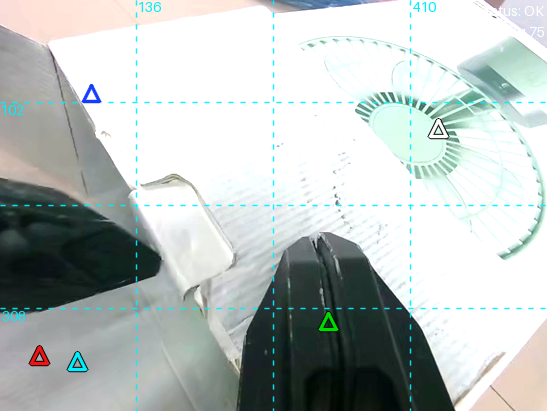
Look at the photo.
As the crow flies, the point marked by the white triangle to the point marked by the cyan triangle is 0.17 m.
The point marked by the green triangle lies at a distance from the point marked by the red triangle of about 0.14 m.
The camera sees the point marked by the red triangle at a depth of 0.15 m.
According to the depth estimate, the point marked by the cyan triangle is 0.15 m from the camera.
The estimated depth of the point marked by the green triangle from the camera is 0.07 m.
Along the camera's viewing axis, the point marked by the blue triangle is 0.11 m out.
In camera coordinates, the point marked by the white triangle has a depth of 0.14 m.
